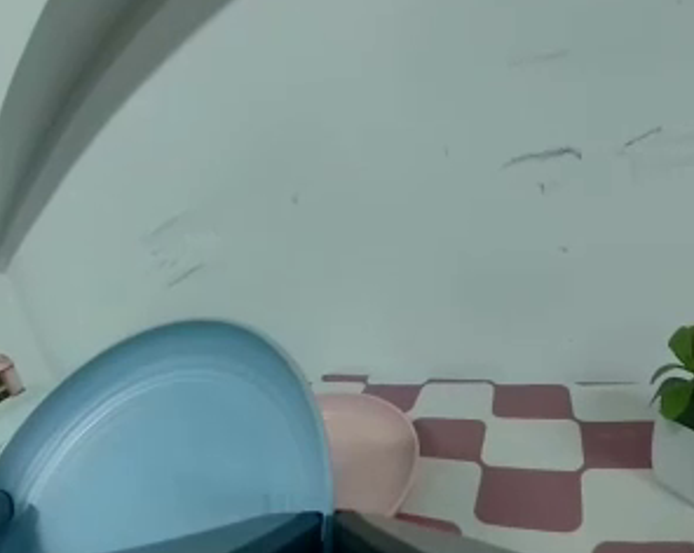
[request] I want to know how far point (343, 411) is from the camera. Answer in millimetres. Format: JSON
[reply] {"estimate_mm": 388}
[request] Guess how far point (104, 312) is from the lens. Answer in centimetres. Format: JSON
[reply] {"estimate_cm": 89.0}
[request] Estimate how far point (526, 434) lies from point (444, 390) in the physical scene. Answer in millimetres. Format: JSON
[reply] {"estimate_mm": 129}
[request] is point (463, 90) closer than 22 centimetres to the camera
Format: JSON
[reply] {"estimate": false}
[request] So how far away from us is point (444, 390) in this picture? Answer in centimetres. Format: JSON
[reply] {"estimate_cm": 41.5}
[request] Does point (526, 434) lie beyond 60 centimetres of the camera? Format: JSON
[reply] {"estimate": false}
